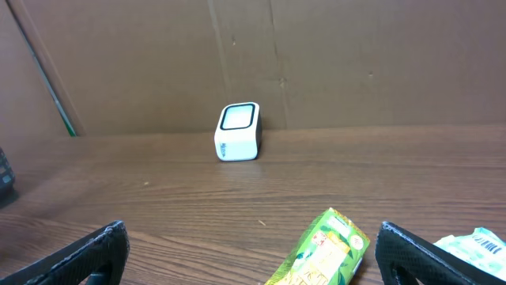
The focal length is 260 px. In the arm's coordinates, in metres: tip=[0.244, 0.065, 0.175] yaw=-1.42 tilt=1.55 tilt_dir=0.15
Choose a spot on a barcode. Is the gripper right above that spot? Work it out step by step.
Barcode: pixel (491, 246)
Going straight down, the gripper lands: below the image
Error right in the image ~ 0.206 m
Error up in the image ~ 0.108 m
Image right, in the arm's axes = (cos(yaw), sin(yaw)) = (cos(-1.42), sin(-1.42)) = (0.150, -0.989)
Image up, in the arm's axes = (-sin(yaw), cos(yaw)) = (0.989, 0.150)
Move = error right * image right + error up * image up = 0.206 * (0.150, -0.989) + 0.108 * (0.989, 0.150) = (0.138, -0.188) m
New position = tip + move = (0.244, 0.065) + (0.138, -0.188) = (0.382, -0.123) m
Length of the move = sqrt(0.138**2 + (-0.188)**2) = 0.233 m
Lined up (within 0.02 m)? 0.233 >= 0.02, so no
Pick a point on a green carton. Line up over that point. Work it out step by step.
Green carton: pixel (324, 260)
Going straight down, the gripper lands: below the image
Error right in the image ~ 0.046 m
Error up in the image ~ 0.102 m
Image right, in the arm's axes = (cos(yaw), sin(yaw)) = (cos(-1.42), sin(-1.42)) = (0.150, -0.989)
Image up, in the arm's axes = (-sin(yaw), cos(yaw)) = (0.989, 0.150)
Move = error right * image right + error up * image up = 0.046 * (0.150, -0.989) + 0.102 * (0.989, 0.150) = (0.108, -0.030) m
New position = tip + move = (0.244, 0.065) + (0.108, -0.030) = (0.352, 0.035) m
Length of the move = sqrt(0.108**2 + (-0.030)**2) = 0.112 m
Already lined up (within 0.02 m)? 0.112 >= 0.02, so no
